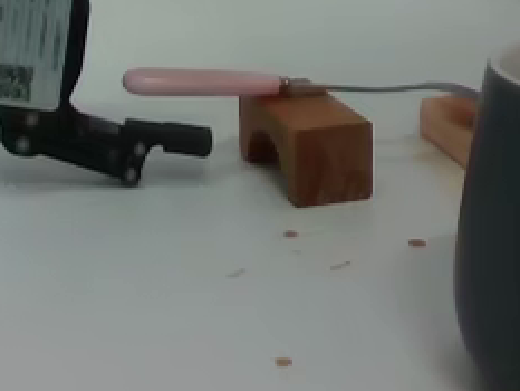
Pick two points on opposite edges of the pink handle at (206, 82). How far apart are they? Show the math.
Actual size ≈ 6.0 cm
Edge pixels: (123, 81), (282, 84)
Size in pixels = √((282 - 123)² + (84 - 81)²) = 159 px
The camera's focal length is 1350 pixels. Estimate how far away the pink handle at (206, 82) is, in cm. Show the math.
Depth = focal length × actual size / size in pixels = 1350 × 6.0 / 159 = 50.9 cm
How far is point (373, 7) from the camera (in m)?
0.77
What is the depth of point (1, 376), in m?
0.37
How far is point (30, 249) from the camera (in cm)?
45.4
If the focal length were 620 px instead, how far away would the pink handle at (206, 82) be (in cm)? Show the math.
Depth = focal length × actual size / size in pixels = 620 × 6.0 / 159 = 23.4 cm
